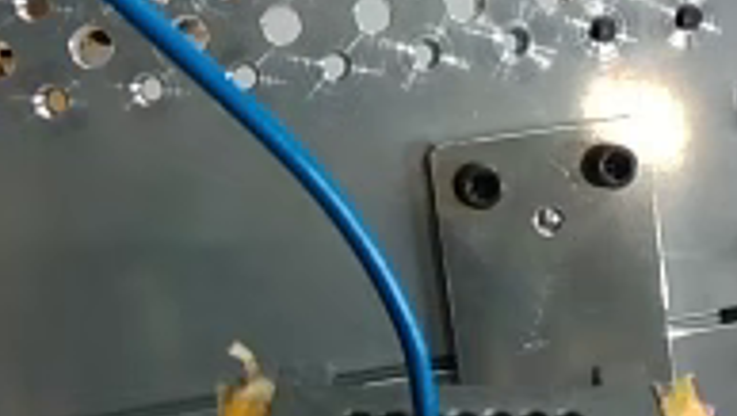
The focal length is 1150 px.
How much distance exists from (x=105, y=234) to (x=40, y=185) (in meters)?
0.017

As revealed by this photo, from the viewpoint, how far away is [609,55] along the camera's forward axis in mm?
256

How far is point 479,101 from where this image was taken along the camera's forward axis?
255 mm

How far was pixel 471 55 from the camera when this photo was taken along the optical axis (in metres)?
0.254

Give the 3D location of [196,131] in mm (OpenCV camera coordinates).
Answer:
(-37, -16, 251)

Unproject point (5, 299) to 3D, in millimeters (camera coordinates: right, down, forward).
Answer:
(-77, 20, 252)

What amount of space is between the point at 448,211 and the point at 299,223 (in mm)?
33

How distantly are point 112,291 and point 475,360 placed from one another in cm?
8.1

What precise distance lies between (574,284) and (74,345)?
11.1cm

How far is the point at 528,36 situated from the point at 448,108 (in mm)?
24

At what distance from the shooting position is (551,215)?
10.02 inches

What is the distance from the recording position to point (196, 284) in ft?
0.835

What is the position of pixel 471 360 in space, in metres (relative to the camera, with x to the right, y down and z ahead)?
(0.023, 0.035, 0.257)

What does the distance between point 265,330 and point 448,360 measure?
0.139 ft

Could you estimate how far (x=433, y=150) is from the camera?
0.832ft

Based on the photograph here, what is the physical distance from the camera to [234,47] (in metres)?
0.250

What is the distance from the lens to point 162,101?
0.820ft

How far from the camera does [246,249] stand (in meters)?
0.255
